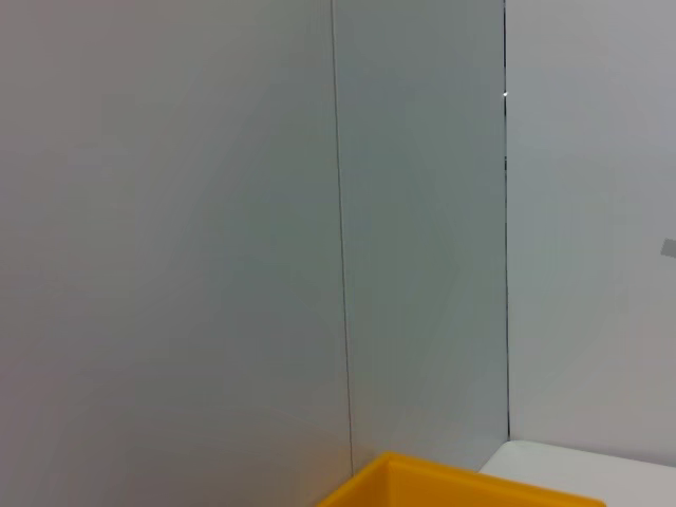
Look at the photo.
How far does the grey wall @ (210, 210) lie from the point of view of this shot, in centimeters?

Looks like 37.8 centimeters.

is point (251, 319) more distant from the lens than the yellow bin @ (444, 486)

no

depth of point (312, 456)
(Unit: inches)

Around 19.0 inches.

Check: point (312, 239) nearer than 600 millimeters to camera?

yes

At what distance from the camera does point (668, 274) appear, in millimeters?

765 millimeters.

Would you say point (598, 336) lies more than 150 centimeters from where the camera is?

no

